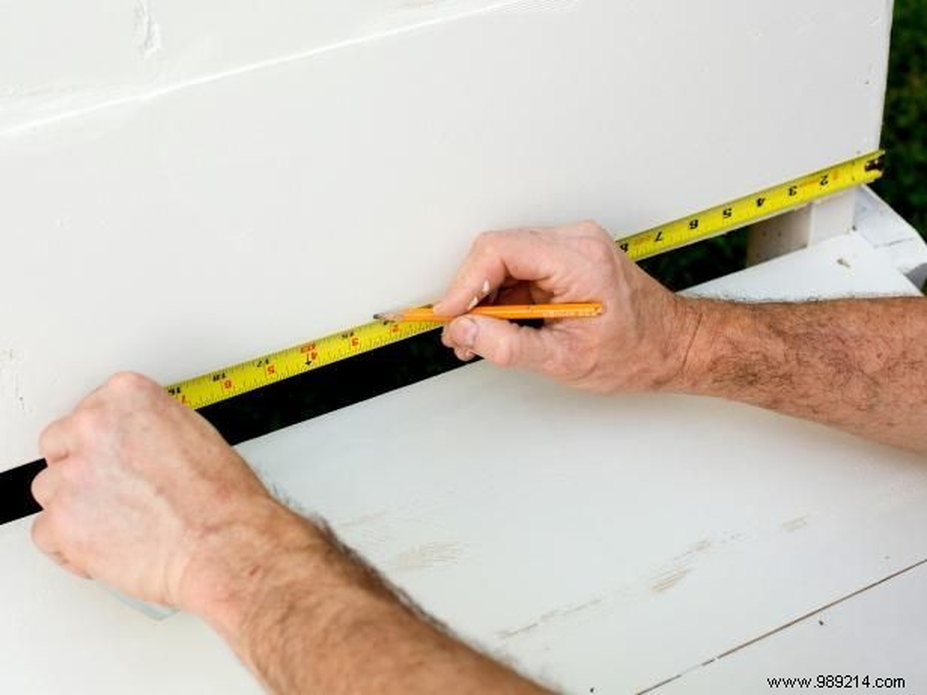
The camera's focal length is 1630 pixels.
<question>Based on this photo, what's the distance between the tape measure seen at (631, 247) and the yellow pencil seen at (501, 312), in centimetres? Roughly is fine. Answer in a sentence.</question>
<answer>The actual distance between the tape measure seen at (631, 247) and the yellow pencil seen at (501, 312) is close to 13 cm.</answer>
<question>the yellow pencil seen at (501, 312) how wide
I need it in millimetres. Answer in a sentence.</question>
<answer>Side to side, the width of the yellow pencil seen at (501, 312) is about 6 mm.</answer>
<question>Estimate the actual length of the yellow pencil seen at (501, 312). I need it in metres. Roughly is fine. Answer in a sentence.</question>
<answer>Lengthwise, the yellow pencil seen at (501, 312) comes in at around 0.12 m.</answer>
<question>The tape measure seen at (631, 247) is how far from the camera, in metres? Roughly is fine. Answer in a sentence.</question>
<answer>Seen from the camera, the tape measure seen at (631, 247) lies at a depth of 0.97 m.</answer>
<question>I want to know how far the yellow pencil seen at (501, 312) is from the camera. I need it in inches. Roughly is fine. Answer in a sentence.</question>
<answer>In this image, the depth of the yellow pencil seen at (501, 312) is roughly 34 in.</answer>
